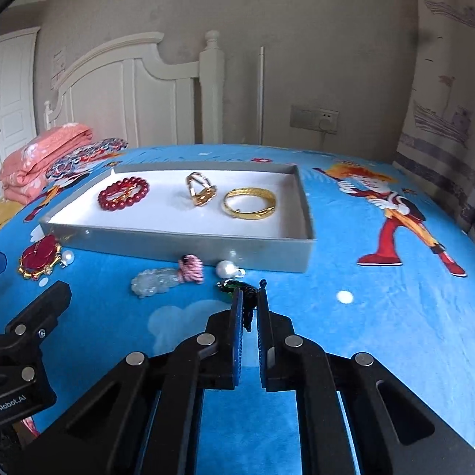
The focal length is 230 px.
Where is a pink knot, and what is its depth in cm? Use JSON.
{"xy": [189, 264], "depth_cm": 15.5}
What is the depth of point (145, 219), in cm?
23.1
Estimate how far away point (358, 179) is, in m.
0.356
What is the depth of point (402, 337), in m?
0.119
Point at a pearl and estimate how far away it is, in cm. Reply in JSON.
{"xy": [68, 256], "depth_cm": 16.6}
